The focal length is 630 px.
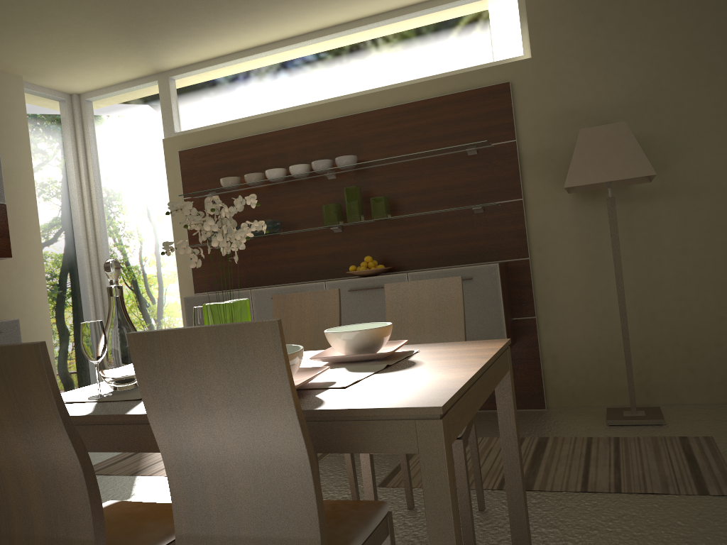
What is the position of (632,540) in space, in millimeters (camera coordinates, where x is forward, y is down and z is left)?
(2302, 980, -983)

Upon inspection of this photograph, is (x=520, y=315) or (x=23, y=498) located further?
(x=520, y=315)

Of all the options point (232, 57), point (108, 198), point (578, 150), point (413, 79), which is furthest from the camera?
point (108, 198)

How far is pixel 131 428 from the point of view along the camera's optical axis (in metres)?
1.63

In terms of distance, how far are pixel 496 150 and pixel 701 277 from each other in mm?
1539

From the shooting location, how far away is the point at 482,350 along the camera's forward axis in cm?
203

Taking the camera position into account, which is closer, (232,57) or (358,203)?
(358,203)

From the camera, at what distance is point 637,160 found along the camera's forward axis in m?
3.58

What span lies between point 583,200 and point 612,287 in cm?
60

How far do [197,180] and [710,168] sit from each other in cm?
378

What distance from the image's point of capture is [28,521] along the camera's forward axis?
151 cm

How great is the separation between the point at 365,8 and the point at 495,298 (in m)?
2.34

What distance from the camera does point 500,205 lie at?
14.3 ft

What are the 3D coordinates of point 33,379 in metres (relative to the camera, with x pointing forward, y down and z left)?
(1.37, 0.23, 0.72)

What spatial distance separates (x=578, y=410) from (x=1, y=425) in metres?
3.60

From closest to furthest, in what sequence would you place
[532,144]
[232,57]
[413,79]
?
[532,144], [413,79], [232,57]

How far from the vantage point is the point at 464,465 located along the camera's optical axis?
2.29 metres

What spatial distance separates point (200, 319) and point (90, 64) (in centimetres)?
376

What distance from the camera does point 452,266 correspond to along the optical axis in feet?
14.7

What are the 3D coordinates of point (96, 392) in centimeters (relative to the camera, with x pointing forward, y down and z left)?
(203, 39, 86)

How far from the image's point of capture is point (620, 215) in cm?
411

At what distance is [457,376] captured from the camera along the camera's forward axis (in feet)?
5.38

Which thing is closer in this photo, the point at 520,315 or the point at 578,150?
the point at 578,150
